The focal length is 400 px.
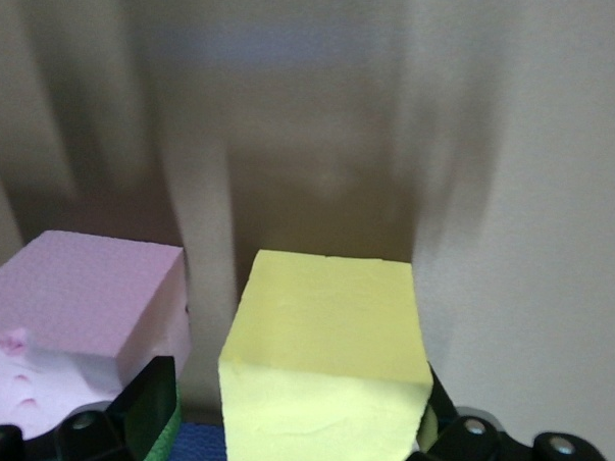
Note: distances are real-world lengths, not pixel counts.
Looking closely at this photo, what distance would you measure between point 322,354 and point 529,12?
0.386 ft

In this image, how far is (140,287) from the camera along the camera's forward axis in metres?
0.15

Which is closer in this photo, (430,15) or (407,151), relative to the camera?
(430,15)

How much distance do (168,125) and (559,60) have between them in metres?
0.13

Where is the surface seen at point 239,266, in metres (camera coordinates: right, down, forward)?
(-0.029, 0.016, 0.171)

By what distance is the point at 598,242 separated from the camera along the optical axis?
14.8 centimetres

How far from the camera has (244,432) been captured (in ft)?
0.42

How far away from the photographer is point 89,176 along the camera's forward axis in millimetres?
155

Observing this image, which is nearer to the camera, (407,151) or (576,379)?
(407,151)

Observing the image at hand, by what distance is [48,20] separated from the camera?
12.7 centimetres

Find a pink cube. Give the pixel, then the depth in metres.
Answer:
(85, 312), 0.134 metres

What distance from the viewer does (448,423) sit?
11.2cm

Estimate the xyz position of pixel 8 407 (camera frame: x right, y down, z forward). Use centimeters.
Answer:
(-9.9, 5.9, 13.3)

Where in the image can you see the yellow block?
(324, 364)

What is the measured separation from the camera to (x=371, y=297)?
0.14 metres

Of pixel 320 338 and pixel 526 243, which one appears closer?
pixel 320 338

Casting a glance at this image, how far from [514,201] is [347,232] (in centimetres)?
6.3

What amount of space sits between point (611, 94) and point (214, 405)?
0.23m

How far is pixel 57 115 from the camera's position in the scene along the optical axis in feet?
0.47
